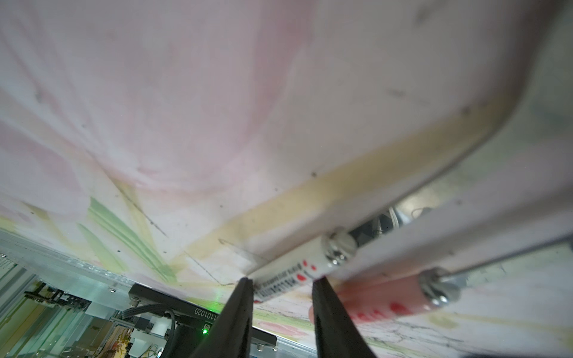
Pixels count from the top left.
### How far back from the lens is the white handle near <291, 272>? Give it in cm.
7.0

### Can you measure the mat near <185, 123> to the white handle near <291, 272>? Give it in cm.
5.5

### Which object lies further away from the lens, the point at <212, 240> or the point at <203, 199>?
point at <212, 240>

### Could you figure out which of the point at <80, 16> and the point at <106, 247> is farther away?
point at <106, 247>

